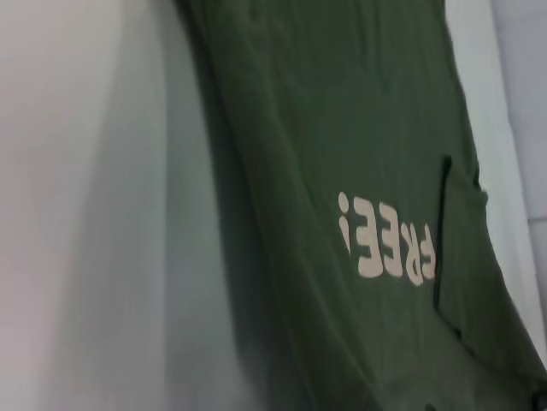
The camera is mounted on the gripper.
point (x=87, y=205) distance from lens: 17.8 centimeters
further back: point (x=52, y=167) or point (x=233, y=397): Point (x=233, y=397)
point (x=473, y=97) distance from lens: 71.8 centimeters
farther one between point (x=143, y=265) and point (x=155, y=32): Point (x=155, y=32)
